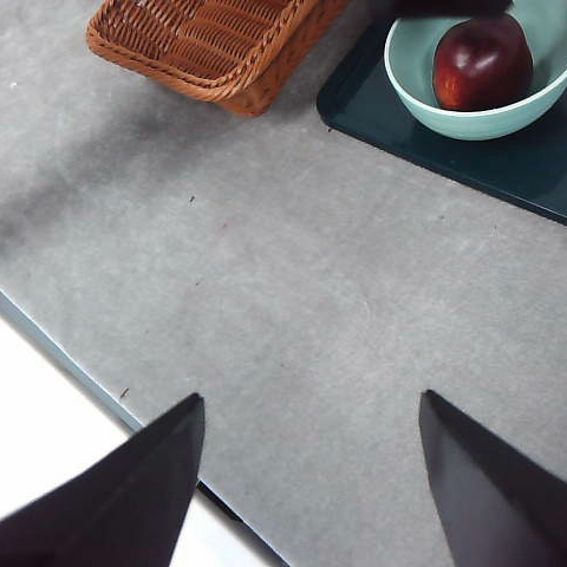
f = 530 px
- Which border of the image, right or left, is farther from the pale green bowl at 555,26?
(1) left (2) right
- 1
- Say someone nudges the pale green bowl at 555,26 straight away from the middle of the picture. Would it slide left or right?
(1) left (2) right
- 2
